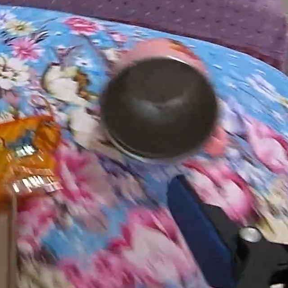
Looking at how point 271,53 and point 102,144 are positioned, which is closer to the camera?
point 102,144

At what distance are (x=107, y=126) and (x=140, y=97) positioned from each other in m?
0.031

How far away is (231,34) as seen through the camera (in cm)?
82.4

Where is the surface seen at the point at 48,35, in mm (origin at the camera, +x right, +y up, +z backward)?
(-92, 109, -249)

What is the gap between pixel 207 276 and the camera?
87mm

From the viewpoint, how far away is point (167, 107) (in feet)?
0.668

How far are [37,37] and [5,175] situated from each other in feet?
0.529

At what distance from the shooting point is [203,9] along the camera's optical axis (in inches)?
30.36

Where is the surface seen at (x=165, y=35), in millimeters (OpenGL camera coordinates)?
(29, 122, -305)

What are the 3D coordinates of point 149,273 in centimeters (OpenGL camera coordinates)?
(0.7, -7.1, -14.2)

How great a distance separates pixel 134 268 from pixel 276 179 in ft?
0.429

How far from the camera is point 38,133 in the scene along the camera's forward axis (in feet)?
0.563

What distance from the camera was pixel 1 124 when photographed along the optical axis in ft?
0.562

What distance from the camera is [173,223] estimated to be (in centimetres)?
16.6

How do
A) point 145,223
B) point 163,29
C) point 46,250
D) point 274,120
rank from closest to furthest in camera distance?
point 46,250 → point 145,223 → point 274,120 → point 163,29

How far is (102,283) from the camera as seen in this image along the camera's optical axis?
0.132 meters

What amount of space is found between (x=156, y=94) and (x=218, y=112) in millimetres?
47

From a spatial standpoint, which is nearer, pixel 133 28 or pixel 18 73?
pixel 18 73

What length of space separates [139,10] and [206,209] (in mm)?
789

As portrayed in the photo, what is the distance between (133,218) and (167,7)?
0.756 m

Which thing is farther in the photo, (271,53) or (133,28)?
(271,53)

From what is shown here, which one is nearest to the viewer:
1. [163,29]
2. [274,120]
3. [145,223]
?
[145,223]

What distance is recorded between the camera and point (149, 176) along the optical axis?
185mm
